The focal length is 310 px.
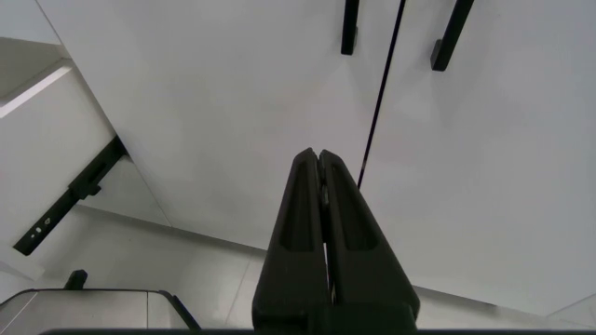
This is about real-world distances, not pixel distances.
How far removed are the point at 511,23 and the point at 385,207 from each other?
0.951 feet

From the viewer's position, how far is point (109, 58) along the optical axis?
1.223 ft

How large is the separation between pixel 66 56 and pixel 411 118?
1.447ft

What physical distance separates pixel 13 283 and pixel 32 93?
595 millimetres

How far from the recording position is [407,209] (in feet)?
1.49

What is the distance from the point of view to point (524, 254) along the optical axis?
18.27 inches

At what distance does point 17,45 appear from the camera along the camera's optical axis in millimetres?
398

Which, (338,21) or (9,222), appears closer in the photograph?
(338,21)

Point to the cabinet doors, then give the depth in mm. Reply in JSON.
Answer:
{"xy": [233, 112], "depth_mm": 389}

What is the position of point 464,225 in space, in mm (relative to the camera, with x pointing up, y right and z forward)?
(-85, 253, 448)

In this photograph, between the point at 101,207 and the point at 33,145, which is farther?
the point at 101,207

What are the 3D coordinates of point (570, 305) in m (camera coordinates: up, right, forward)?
(-0.249, 0.501, 0.542)

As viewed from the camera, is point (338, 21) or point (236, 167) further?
point (236, 167)

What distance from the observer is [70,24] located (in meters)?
0.35

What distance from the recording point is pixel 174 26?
1.034 feet

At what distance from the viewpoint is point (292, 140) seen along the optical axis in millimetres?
402

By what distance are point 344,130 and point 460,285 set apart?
1.457 ft

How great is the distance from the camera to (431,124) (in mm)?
331
